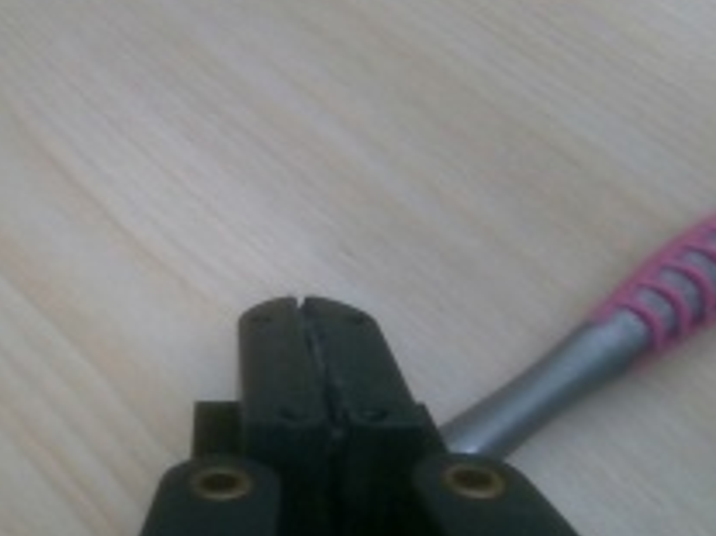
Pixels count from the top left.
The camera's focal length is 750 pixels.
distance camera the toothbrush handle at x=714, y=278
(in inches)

Around 5.0 in.

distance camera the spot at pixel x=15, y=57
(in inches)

Around 5.5 in.

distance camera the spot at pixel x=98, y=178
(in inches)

Around 5.1 in.

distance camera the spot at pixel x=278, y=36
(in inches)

Around 5.7 in.

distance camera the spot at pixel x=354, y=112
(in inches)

Around 5.5 in.

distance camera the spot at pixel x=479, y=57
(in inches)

Around 5.8 in.

